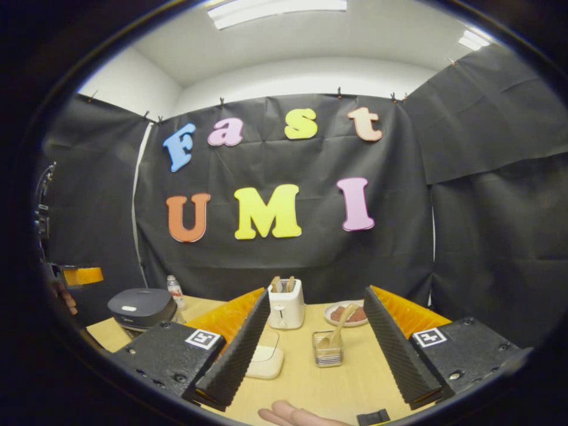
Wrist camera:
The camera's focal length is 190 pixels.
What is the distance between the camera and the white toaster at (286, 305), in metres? Estimated at 0.573 metres.
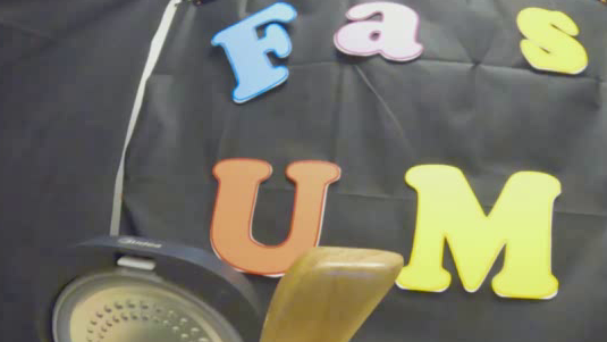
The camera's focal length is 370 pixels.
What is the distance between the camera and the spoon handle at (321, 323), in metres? Estimated at 0.092 metres.
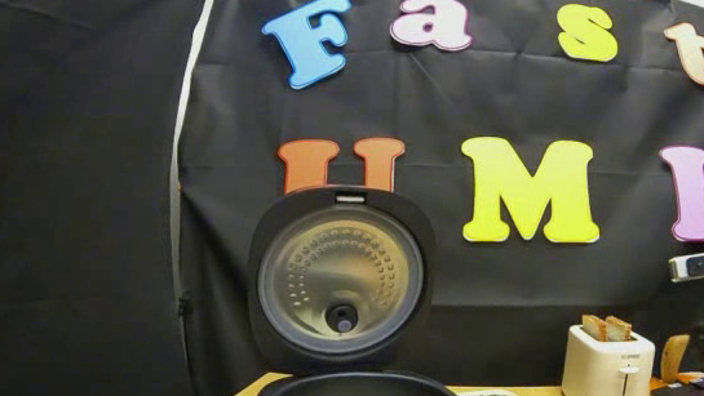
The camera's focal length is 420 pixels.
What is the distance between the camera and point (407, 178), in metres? Estimated at 0.937 metres.
